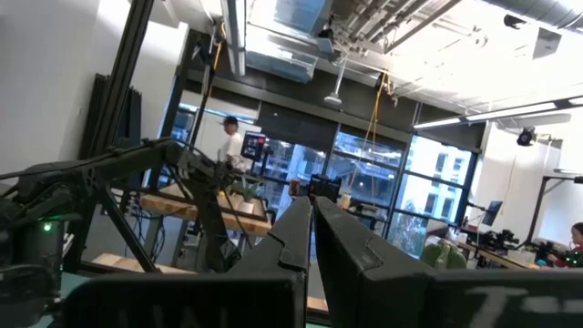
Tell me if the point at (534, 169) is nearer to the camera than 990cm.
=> Yes
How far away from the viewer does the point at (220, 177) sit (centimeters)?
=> About 61.7cm
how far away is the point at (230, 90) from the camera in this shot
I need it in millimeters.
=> About 4688mm
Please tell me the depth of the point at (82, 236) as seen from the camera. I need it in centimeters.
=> About 71.1cm
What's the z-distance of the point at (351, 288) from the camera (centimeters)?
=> About 6.5cm
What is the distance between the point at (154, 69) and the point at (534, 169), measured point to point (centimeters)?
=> About 553.6cm
